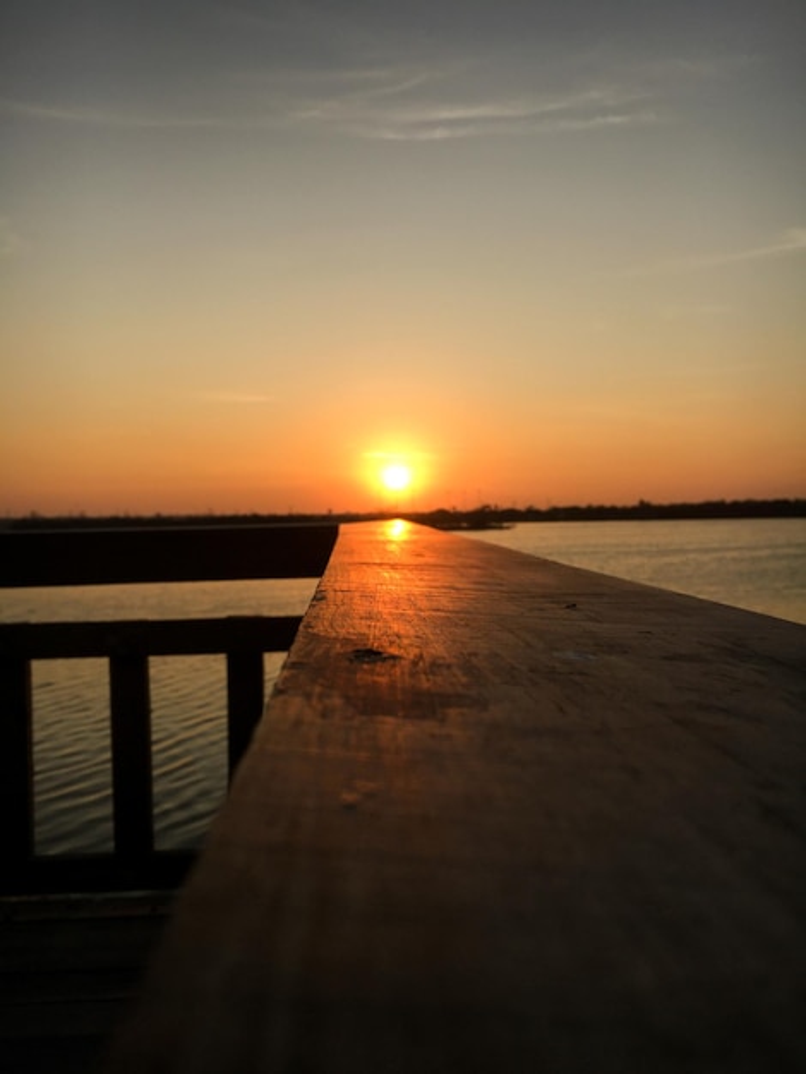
Tell me the distance from the viewpoint to the wooden plank at pixel (131, 757).
approx. 313 centimeters

Work out how far the spot at (359, 903) is from the camera's viewpoint.
approx. 127 centimeters

What is the true 3D distance from the spot at (2, 687) to the wooden plank at pixel (131, 757)?
approx. 38 centimeters

